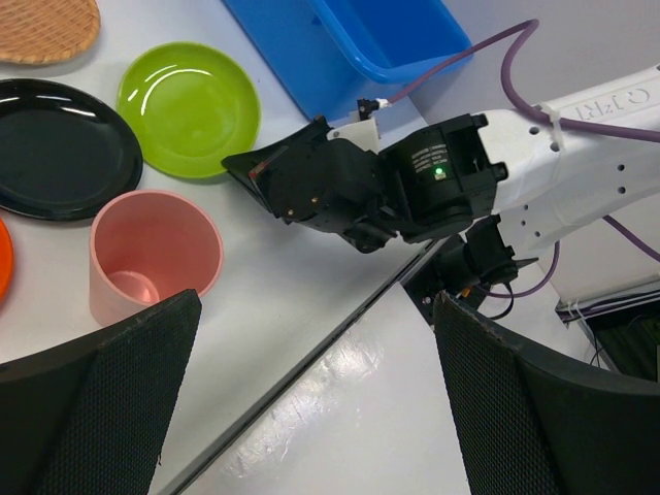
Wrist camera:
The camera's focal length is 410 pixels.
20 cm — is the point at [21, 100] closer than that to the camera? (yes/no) No
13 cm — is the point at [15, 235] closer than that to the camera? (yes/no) No
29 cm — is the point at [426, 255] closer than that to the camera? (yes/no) No
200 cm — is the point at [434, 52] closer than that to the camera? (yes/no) Yes
